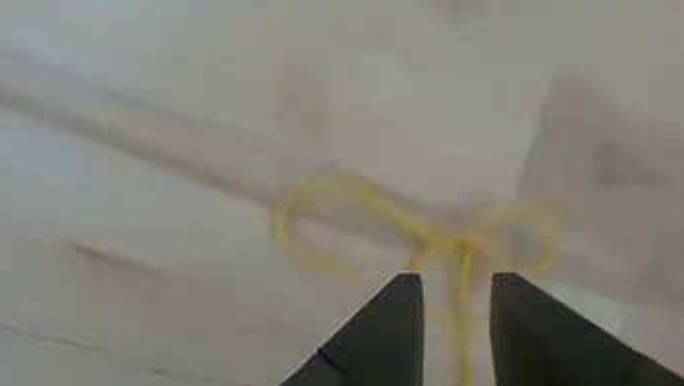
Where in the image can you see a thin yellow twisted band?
(424,247)

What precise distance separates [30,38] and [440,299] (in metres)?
0.118

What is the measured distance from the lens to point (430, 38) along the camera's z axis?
17.0 cm

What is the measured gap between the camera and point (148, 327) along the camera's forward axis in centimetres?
15.5

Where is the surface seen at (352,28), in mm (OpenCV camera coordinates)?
(3, -42, 164)

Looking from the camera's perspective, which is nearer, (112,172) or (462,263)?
(112,172)

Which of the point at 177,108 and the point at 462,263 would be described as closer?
the point at 177,108

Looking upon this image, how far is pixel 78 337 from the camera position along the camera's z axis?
5.96 inches

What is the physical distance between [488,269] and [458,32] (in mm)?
66

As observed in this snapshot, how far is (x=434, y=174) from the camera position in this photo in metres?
0.173

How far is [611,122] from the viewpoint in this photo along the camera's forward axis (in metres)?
0.188

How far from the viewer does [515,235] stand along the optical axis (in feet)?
0.596

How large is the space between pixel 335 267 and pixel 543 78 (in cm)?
8.0

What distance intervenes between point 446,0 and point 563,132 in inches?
2.03

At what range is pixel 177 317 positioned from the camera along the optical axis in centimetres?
15.7

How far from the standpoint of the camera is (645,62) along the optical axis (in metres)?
0.190

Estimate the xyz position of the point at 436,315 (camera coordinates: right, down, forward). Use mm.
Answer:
(26, 34, 176)
